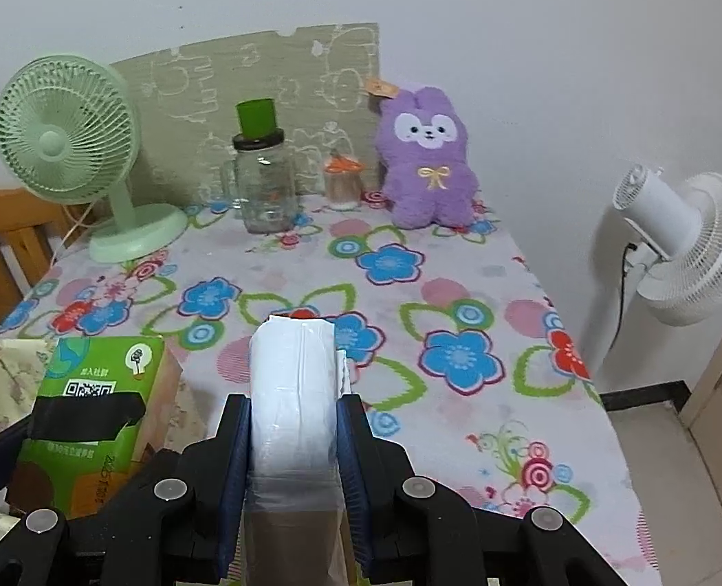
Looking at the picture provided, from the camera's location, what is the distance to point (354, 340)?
0.404m

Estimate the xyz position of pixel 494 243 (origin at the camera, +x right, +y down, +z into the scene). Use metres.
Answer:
(0.180, -0.066, 0.549)

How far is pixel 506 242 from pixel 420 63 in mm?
306

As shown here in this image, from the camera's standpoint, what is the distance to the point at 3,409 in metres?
0.263

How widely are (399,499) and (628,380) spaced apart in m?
1.296

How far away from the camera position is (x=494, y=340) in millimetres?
400

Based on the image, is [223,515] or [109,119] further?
[109,119]

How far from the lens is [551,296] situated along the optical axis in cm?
85.7

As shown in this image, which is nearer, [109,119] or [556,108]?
[109,119]

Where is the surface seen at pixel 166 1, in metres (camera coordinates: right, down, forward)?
(-0.280, -0.462, 0.494)

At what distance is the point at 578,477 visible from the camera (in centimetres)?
27.2

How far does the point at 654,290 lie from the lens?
0.611 m

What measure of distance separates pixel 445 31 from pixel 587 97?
28.2 cm

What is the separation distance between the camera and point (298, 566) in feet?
0.308

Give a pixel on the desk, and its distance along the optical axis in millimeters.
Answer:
(467, 311), 435 millimeters

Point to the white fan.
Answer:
[687,249]

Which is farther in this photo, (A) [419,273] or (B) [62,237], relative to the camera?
(B) [62,237]

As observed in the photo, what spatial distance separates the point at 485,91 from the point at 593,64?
22.3cm

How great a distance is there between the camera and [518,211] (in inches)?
29.21
